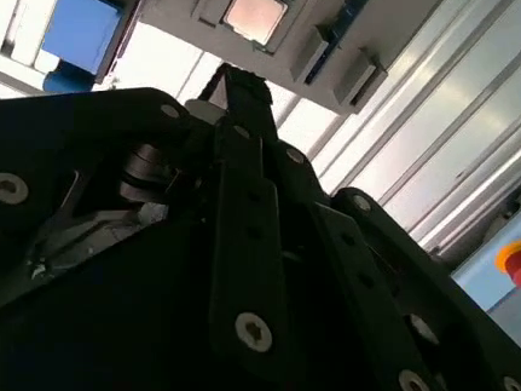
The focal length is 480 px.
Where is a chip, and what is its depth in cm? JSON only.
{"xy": [255, 10], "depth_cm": 30.4}
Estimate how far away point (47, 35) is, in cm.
16.5
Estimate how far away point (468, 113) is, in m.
0.36
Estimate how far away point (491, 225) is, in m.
0.40
